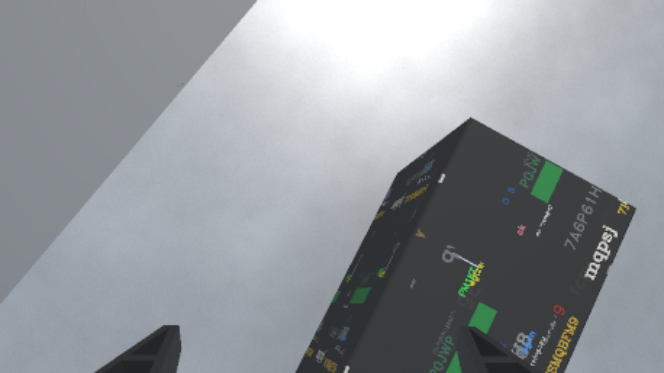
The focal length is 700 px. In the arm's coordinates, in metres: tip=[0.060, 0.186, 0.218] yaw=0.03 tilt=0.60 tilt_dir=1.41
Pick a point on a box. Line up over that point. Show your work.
Box: pixel (403, 312)
Spot straight below the gripper: (282, 321)
Gap right in the picture: about 0.027 m
Gap up in the picture: about 0.005 m
Picture right, in the arm's axes = (cos(yaw), sin(yaw)) = (cos(0.03), sin(0.03)) = (1.000, 0.030)
Picture up, in the arm's axes = (-sin(yaw), cos(yaw)) = (-0.030, 1.000)
Move = gap right * picture right + gap up * picture up = 0.027 * (1.000, 0.030) + 0.005 * (-0.030, 1.000) = (0.027, 0.006) m
New position = tip + move = (0.060, 0.186) + (0.027, 0.006) = (0.087, 0.192) m
Length of the move = sqrt(0.027^2 + 0.006^2) = 0.028 m
Lined up already (within 0.02 m)? 0.028 >= 0.02, so no
